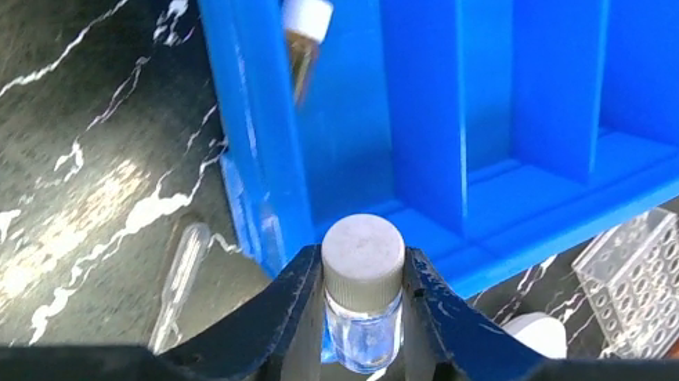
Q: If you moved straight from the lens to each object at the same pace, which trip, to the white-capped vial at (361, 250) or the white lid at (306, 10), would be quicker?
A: the white-capped vial
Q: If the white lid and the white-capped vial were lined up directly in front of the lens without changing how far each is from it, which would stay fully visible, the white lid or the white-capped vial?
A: the white-capped vial
